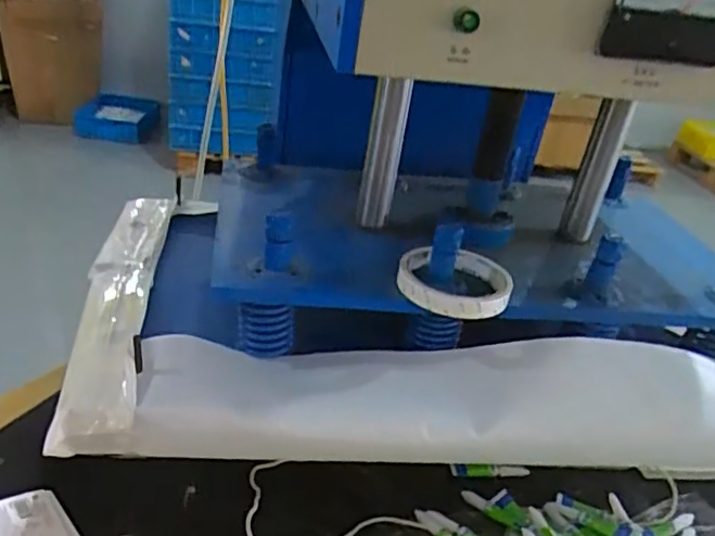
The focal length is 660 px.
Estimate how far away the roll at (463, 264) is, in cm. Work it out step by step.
Edges: (396, 271), (511, 295)
Real size ≈ 9.4 cm
Apparent size = √((511 − 396)² + (295 − 271)²) = 117 px
Depth = focal length × real size / apparent size = 660 × 9.4 / 117 = 53.0 cm
